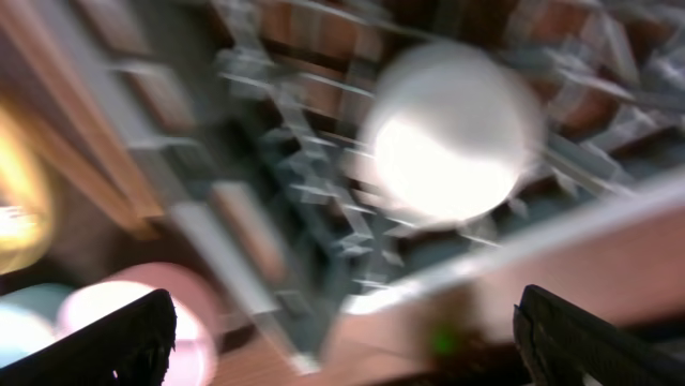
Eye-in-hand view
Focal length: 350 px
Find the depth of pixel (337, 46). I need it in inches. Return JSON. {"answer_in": 8.2}
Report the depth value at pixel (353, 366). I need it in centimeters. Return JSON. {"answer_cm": 30.8}
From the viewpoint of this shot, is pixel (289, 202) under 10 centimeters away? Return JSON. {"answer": false}
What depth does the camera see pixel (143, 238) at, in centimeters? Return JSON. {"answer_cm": 28.7}
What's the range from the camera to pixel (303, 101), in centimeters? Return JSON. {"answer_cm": 22.4}
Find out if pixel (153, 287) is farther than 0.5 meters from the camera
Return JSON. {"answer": false}
